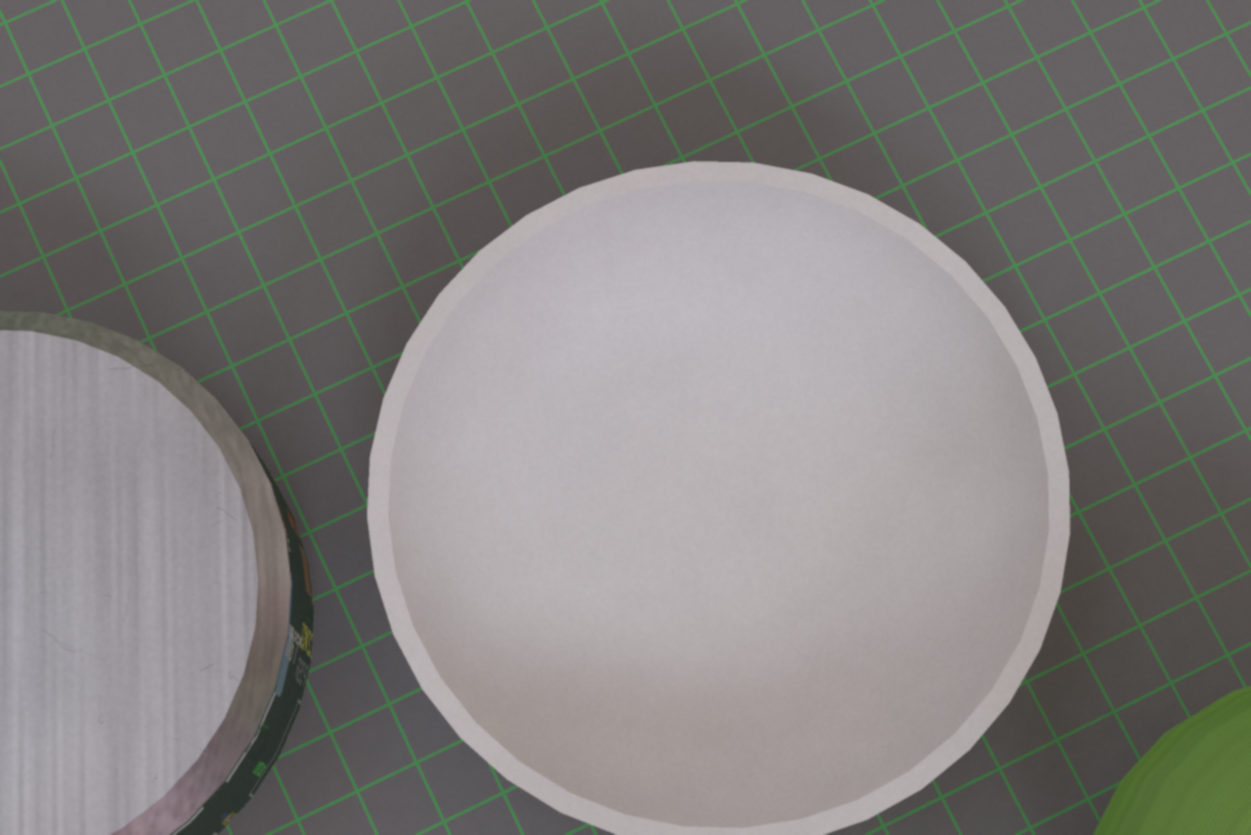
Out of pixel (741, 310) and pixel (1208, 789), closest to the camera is pixel (1208, 789).
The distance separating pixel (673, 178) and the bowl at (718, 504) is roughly 5.1 centimetres.
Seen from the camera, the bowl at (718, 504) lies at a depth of 38.7 centimetres.
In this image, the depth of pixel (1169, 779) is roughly 33.3 centimetres.
